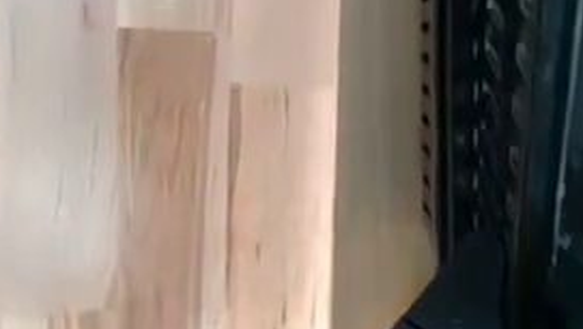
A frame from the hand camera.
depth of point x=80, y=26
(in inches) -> 11.7 in
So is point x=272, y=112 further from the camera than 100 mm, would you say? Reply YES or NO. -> YES
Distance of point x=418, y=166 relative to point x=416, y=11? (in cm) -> 3.6 cm
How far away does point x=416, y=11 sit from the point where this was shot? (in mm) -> 158 mm
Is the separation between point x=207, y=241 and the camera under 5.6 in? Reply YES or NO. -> NO
